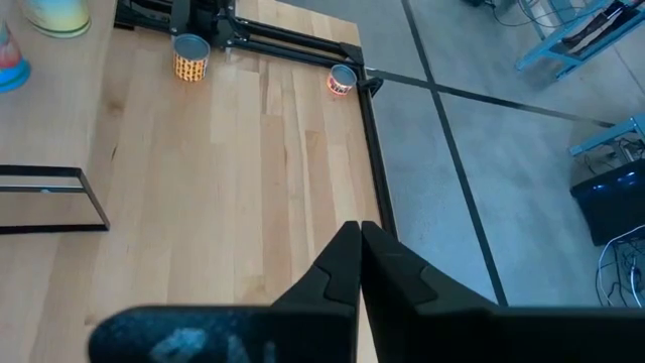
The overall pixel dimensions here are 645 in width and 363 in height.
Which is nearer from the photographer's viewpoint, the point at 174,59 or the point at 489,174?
the point at 174,59

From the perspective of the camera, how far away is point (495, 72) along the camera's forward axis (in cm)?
288.5

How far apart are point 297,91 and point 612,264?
2.783 m

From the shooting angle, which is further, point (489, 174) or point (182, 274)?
point (489, 174)

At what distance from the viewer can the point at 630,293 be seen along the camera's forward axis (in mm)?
2258

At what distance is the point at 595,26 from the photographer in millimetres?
2914

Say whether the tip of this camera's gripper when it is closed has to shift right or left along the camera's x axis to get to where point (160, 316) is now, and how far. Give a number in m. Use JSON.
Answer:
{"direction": "left", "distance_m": 0.027}

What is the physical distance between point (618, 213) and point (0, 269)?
3062 mm

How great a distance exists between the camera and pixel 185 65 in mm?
598

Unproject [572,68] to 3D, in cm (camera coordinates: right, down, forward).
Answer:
(247.0, -108.5, 320.4)

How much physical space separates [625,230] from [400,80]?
72.24 inches

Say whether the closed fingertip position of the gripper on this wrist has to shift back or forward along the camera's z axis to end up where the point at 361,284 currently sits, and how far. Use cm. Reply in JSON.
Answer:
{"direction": "back", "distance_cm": 2.2}

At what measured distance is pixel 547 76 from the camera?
10.631 ft

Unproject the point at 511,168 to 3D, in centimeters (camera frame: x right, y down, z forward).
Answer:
(136.1, -6.4, 235.5)

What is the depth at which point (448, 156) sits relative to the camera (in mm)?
2147

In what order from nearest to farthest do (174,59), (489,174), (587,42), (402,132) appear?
1. (174,59)
2. (402,132)
3. (489,174)
4. (587,42)

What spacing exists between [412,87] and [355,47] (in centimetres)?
161.2

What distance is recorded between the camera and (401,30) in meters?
2.593

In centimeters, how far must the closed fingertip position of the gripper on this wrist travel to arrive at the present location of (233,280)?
45.0

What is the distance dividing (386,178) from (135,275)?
0.488m

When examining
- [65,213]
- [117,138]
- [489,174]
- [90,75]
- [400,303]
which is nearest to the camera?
[400,303]

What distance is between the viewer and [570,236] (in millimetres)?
2282

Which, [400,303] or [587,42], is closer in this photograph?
[400,303]

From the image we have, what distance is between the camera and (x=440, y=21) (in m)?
2.901

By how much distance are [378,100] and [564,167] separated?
1.742 metres

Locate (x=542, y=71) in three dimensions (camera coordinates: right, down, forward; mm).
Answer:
(2197, -1068, 3246)

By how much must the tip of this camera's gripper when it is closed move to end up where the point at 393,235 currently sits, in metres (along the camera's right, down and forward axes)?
(0.127, 0.095, 0.535)
